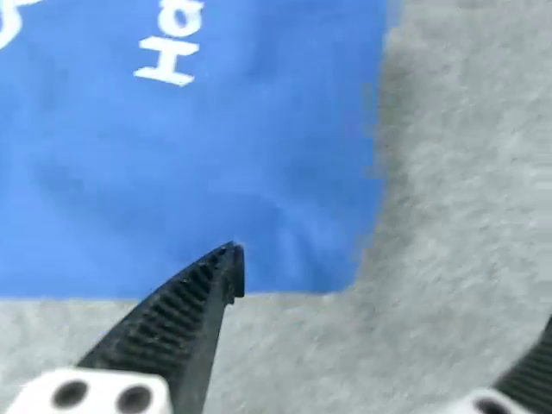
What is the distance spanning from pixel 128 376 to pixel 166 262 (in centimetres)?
16.5

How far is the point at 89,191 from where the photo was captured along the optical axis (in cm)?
22.9

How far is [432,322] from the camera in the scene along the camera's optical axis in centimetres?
26.3

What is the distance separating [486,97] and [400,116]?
0.055m

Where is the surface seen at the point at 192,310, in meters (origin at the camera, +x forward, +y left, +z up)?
(0.101, 0.020, -0.028)

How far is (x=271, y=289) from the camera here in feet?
0.808

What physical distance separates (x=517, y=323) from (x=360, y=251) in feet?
0.404

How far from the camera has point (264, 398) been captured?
26.2 centimetres

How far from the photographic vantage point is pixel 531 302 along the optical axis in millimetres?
267

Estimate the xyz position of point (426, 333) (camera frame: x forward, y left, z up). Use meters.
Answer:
(0.264, -0.104, -0.088)

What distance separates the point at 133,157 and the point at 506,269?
250mm

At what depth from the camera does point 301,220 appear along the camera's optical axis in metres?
0.242

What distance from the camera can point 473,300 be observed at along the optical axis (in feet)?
0.864

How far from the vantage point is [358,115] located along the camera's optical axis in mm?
237

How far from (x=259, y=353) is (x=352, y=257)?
0.087 metres

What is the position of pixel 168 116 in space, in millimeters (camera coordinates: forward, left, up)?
(227, 59, 49)

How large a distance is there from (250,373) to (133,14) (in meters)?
0.230

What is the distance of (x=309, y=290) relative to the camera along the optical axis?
25.0 cm
